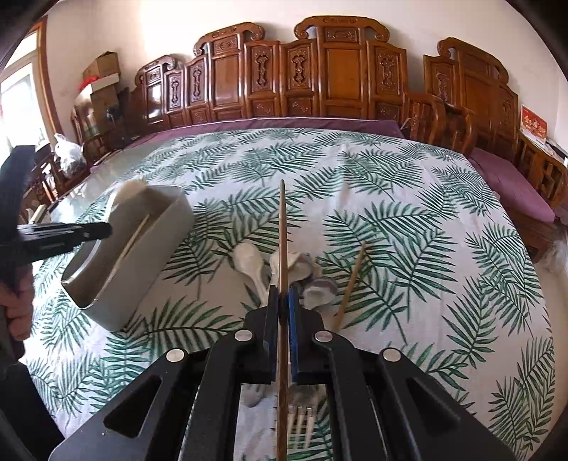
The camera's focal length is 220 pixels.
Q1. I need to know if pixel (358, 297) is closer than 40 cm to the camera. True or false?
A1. True

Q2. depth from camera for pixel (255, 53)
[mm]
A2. About 923 mm.

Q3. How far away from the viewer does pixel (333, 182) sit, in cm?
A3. Depth: 33.6 cm.

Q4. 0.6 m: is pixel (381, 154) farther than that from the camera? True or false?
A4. False

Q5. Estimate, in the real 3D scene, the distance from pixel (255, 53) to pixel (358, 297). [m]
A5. Close to 1.376 m.

